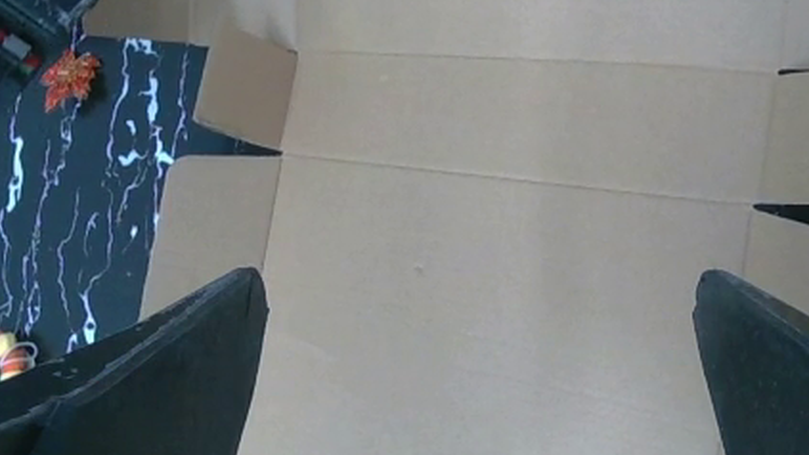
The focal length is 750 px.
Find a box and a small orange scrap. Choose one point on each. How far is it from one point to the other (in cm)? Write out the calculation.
Box: at (536, 18), depth ≈ 36.9 cm
Small orange scrap: at (67, 81), depth ≈ 49.3 cm
Gap across the image ≈ 30.2 cm
Depth gap = 49.3 - 36.9 = 12.4 cm
Distance = √(gap across the image² + depth gap²) = √(30.2² + 12.4²) = 32.6 cm
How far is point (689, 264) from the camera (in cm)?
32.1
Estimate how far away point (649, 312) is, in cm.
32.5
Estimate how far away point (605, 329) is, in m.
0.332
